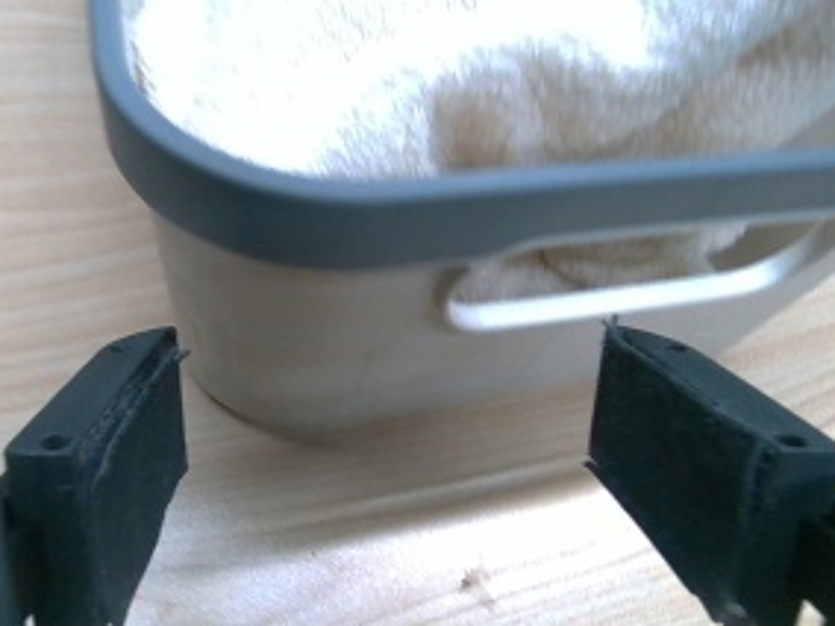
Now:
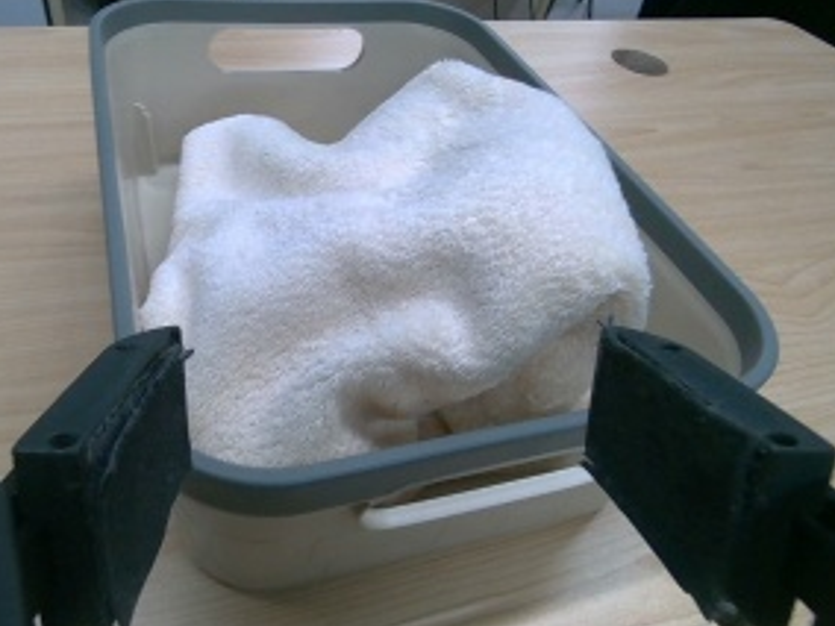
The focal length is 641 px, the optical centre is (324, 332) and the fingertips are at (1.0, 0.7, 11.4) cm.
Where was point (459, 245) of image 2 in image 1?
out of view
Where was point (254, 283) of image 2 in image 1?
out of view
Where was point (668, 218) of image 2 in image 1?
out of view
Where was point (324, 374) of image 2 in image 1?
[413, 67]
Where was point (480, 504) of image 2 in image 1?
[599, 308]
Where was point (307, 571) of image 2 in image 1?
[352, 402]
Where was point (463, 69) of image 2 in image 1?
out of view
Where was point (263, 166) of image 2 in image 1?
out of view
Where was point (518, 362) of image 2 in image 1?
[708, 71]
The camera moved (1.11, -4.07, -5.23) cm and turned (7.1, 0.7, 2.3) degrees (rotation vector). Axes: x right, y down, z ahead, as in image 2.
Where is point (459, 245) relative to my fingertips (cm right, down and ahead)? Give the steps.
Match in image 1: out of view, so can't triangulate
Depth ≈ 16.4 cm
Right of the camera = (x - centre x) × depth / focal length = (459 - 324) × 16.4 / 641 = 3.5 cm
Down from the camera = (y - centre y) × depth / focal length = (245 - 332) × 16.4 / 641 = -2.2 cm
Offset = (right, down, depth) - fingertips = (3.5, -2.2, 16.4) - (1.0, 0.7, 11.4) = (2.5, -2.9, 5.0) cm
Between the fingers? no
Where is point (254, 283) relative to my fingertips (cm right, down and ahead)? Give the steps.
Match in image 1: out of view, so can't triangulate
Depth ≈ 17.6 cm
Right of the camera = (x - centre x) × depth / focal length = (254 - 324) × 17.6 / 641 = -1.9 cm
Down from the camera = (y - centre y) × depth / focal length = (283 - 332) × 17.6 / 641 = -1.3 cm
Offset = (right, down, depth) - fingertips = (-1.9, -1.3, 17.6) - (1.0, 0.7, 11.4) = (-2.9, -2.0, 6.2) cm
Between the fingers? no
